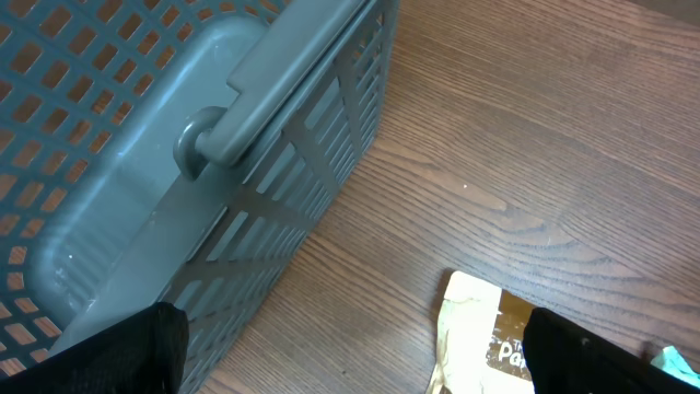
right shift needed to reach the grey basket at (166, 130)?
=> nope
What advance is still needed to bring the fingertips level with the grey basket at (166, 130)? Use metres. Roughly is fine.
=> approx. 0.31 m
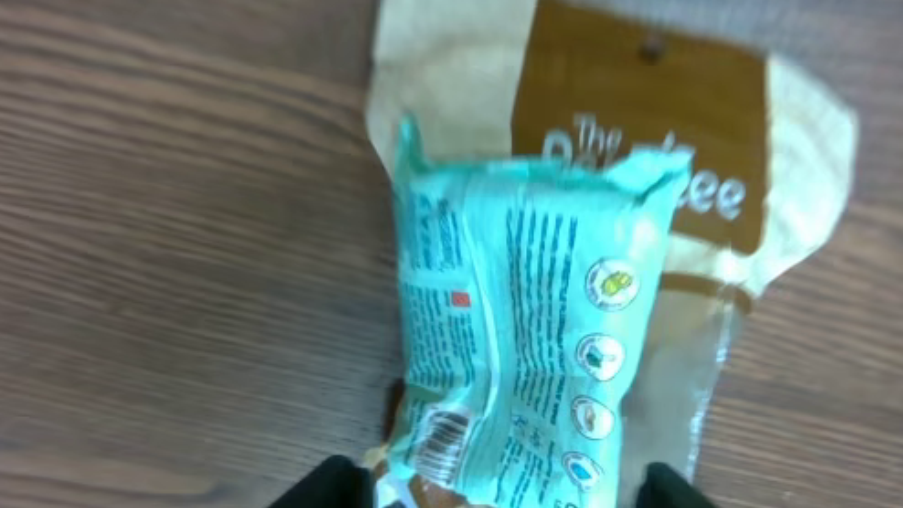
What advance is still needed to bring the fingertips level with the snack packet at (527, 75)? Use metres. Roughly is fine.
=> approx. 0.12 m
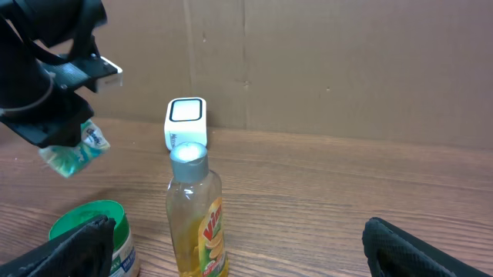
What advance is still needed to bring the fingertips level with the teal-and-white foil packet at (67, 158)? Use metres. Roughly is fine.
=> approx. 0.22 m
